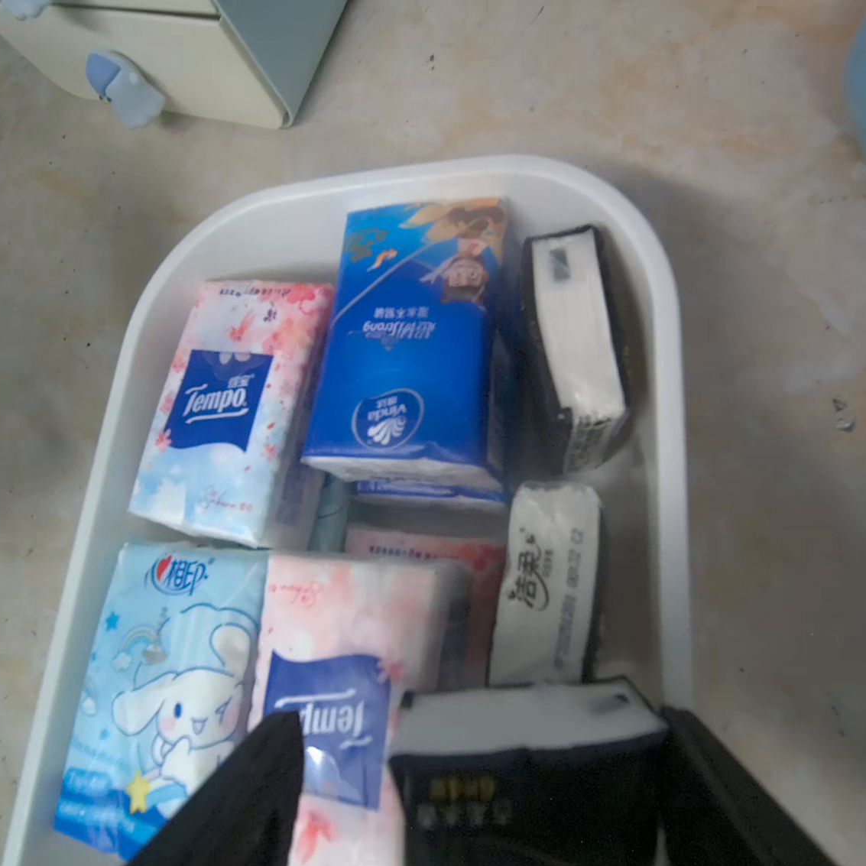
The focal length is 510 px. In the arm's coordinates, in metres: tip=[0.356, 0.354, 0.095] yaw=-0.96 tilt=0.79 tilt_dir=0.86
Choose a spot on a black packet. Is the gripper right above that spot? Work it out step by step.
Black packet: pixel (523, 794)
Going straight down, the gripper lands at: (459, 743)
Offset right in the picture ≈ 0.013 m
Offset up in the picture ≈ -0.004 m
Picture right, in the arm's axes = (cos(yaw), sin(yaw)) = (cos(-0.96), sin(-0.96)) = (0.574, -0.819)
Picture up, in the arm's axes = (-sin(yaw), cos(yaw)) = (0.819, 0.574)
Move = offset right × picture right + offset up × picture up = 0.013 × (0.574, -0.819) + (-0.004) × (0.819, 0.574) = (0.004, -0.013) m
Goal = tip + move = (0.356, 0.354) + (0.004, -0.013) = (0.360, 0.341) m
Length of the move = √(0.004² + (-0.013)²) = 0.014 m
Lined up (within 0.02 m)? 0.014 < 0.02, so yes
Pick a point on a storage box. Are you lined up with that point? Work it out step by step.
Storage box: pixel (671, 476)
Going straight down, the gripper lands at: (459, 743)
Offset right in the picture ≈ 0.043 m
Offset up in the picture ≈ 0.048 m
Picture right, in the arm's axes = (cos(yaw), sin(yaw)) = (cos(-0.96), sin(-0.96)) = (0.574, -0.819)
Picture up, in the arm's axes = (-sin(yaw), cos(yaw)) = (0.819, 0.574)
Move = offset right × picture right + offset up × picture up = 0.043 × (0.574, -0.819) + 0.048 × (0.819, 0.574) = (0.064, -0.008) m
Goal = tip + move = (0.356, 0.354) + (0.064, -0.008) = (0.420, 0.346) m
Length of the move = √(0.064² + (-0.008)²) = 0.064 m
Lined up (within 0.02 m)? 0.064 ≥ 0.02, so no
